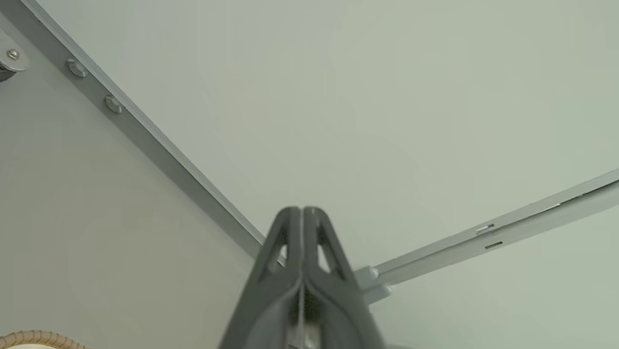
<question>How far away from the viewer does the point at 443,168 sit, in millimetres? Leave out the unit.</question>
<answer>736</answer>
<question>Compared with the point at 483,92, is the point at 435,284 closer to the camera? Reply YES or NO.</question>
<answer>NO</answer>
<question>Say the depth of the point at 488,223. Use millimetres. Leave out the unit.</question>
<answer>808</answer>
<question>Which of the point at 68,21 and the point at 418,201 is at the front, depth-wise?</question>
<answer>point at 68,21</answer>
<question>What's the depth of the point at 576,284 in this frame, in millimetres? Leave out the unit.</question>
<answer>882</answer>
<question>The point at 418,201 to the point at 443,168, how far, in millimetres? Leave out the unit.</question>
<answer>82</answer>
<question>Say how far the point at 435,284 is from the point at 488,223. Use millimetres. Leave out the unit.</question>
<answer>188</answer>
